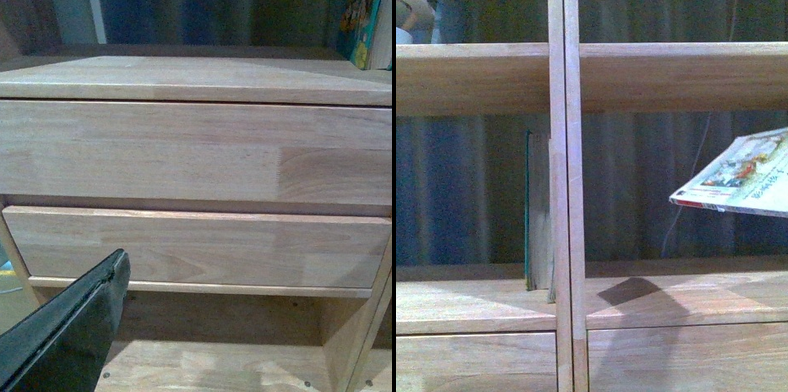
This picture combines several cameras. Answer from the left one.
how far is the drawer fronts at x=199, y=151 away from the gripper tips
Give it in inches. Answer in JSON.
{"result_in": 12.7}
